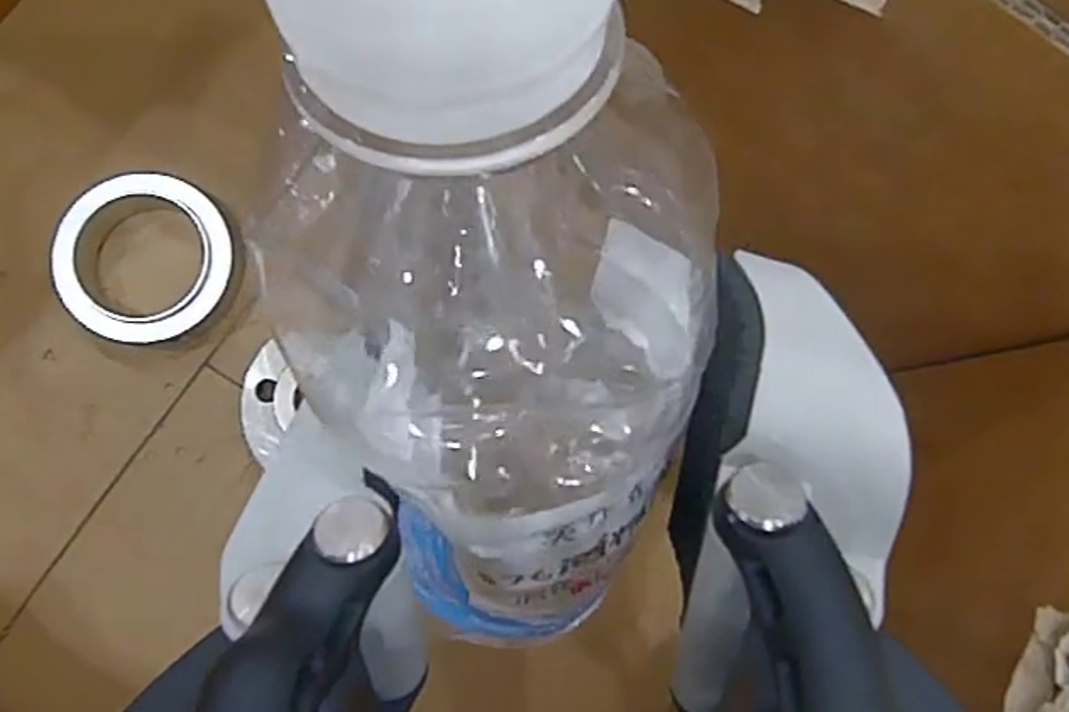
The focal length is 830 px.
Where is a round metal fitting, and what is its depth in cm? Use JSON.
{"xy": [126, 193], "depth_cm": 23.9}
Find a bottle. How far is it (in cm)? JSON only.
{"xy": [479, 237], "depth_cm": 7.2}
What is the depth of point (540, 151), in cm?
6.9
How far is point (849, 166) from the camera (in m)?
0.169
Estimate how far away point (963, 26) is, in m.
0.121
